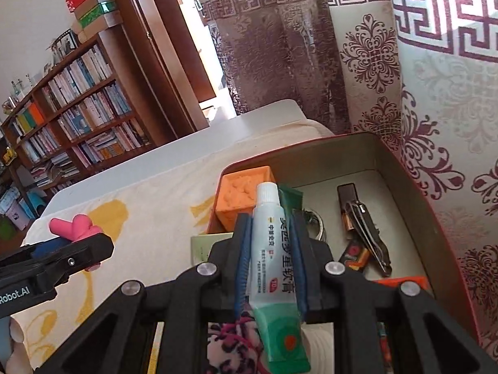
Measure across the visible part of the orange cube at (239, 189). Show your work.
Real size ≈ 6.6 cm
Endpoints: (218, 218), (257, 167)
Size in pixels = √((257 - 218)² + (218 - 167)²) = 64 px
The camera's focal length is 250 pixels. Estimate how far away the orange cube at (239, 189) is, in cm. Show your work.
Depth = focal length × real size / size in pixels = 250 × 6.6 / 64 = 25.8 cm
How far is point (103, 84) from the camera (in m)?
1.184
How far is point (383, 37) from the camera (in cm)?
34.7
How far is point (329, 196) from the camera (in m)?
0.272
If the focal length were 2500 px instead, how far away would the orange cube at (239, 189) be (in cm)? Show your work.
Depth = focal length × real size / size in pixels = 2500 × 6.6 / 64 = 257.8 cm
